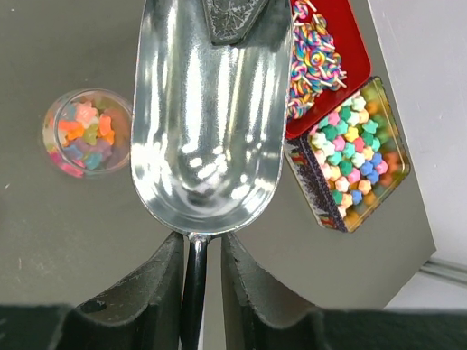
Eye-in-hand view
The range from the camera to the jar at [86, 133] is 0.344m.
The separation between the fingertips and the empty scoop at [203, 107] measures 0.054m.
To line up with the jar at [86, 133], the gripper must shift left.
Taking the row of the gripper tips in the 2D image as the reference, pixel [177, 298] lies below it.
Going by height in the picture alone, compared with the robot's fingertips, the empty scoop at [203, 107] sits higher.
